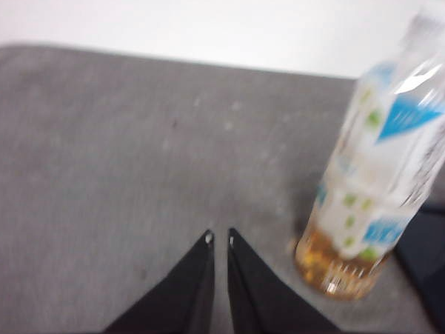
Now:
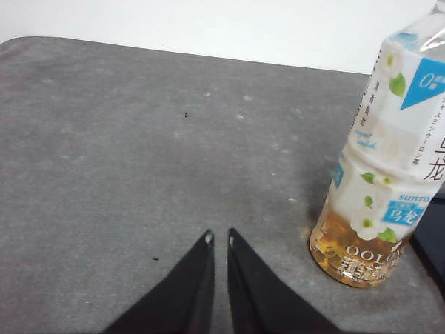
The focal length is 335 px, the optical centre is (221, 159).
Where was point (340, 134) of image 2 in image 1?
[327, 143]
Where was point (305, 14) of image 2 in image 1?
[293, 21]
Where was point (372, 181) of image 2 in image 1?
[353, 204]
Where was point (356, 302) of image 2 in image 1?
[339, 315]
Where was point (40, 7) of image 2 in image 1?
[27, 11]
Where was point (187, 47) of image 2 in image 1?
[177, 52]
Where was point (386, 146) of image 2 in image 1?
[366, 170]
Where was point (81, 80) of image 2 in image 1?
[69, 88]
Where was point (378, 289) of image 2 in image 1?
[361, 301]
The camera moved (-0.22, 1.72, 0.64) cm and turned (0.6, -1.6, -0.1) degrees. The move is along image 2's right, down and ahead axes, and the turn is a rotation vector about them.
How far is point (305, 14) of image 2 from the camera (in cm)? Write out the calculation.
Match in image 1: (293, 21)
Lens distortion: small
With the camera's turn undone = (293, 21) rotated by (-0.6, 1.6, 0.1) degrees = (303, 24)
Disparity in y = 24 - 14 = 10 px
Pixels from centre = 24 - 159 = -135 px
Depth = (focal length · move down - pixels from centre · move ahead) / disparity = (335 · 1.72 - (-135) · 0.64) / 10 = (576.2 - (-86.4)) / 10 = 662.6 / 10 = 66.3 cm
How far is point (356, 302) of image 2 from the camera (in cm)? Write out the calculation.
Match in image 1: (339, 315)
Lens distortion: small
With the camera's turn undone = (339, 315) rotated by (-0.6, 1.6, 0.1) degrees = (350, 321)
Disparity in y = 321 - 302 = 19 px
Pixels from centre = 321 - 159 = 162 px
Depth = (focal length · move down - pixels from centre · move ahead) / disparity = (335 · 1.72 - 162 · 0.64) / 19 = (576.2 - 103.68) / 19 = 472.52 / 19 = 24.9 cm
